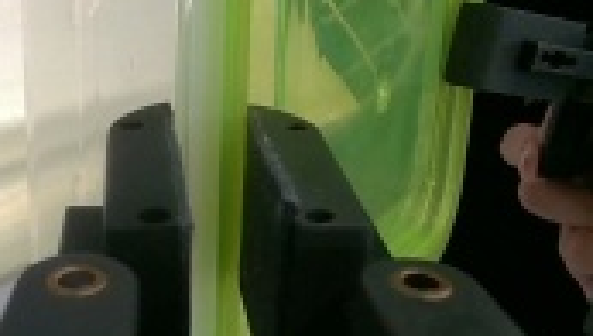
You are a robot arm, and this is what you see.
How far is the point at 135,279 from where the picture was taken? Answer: 7.4 cm.
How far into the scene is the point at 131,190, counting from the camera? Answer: 8.8 cm.
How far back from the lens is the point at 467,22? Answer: 22.0 cm.
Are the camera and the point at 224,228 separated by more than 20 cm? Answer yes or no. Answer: No.
